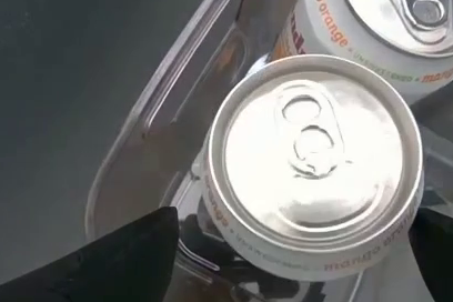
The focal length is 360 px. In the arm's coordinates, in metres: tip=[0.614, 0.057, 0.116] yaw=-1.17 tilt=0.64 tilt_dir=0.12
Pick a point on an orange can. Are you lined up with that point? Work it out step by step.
Orange can: at (312, 165)
Where the gripper would land if lowered straight down: (301, 224)
Offset right in the image ≈ -0.002 m
Offset up in the image ≈ 0.014 m
Image right, in the arm's axes = (cos(yaw), sin(yaw)) = (cos(-1.17), sin(-1.17)) = (0.390, -0.921)
Image up, in the arm's axes = (-sin(yaw), cos(yaw)) = (0.921, 0.390)
Move = offset right × image right + offset up × image up = -0.002 × (0.390, -0.921) + 0.014 × (0.921, 0.390) = (0.012, 0.007) m
Goal = tip + move = (0.614, 0.057) + (0.012, 0.007) = (0.626, 0.064) m
Length of the move = √(0.012² + 0.007²) = 0.014 m
Lined up (within 0.02 m)? 0.014 < 0.02, so yes
